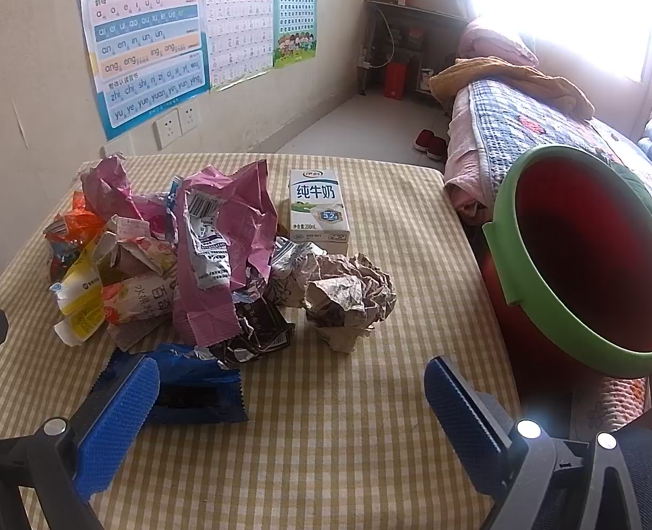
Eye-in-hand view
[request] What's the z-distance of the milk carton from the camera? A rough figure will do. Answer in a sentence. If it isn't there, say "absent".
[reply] In this image, the depth of the milk carton is roughly 297 millimeters.
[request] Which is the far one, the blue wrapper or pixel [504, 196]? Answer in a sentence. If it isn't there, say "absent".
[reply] In this photo, of the blue wrapper and pixel [504, 196], the more distant one is pixel [504, 196].
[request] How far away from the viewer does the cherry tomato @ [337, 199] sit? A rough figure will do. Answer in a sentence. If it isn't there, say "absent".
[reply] absent
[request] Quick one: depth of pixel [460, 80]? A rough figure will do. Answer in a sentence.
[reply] The image puts pixel [460, 80] at a depth of 1126 millimeters.
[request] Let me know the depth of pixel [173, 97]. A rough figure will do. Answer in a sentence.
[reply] Seen from the camera, pixel [173, 97] lies at a depth of 747 millimeters.
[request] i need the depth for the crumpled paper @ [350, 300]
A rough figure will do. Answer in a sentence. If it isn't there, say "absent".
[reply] Seen from the camera, the crumpled paper @ [350, 300] lies at a depth of 193 millimeters.
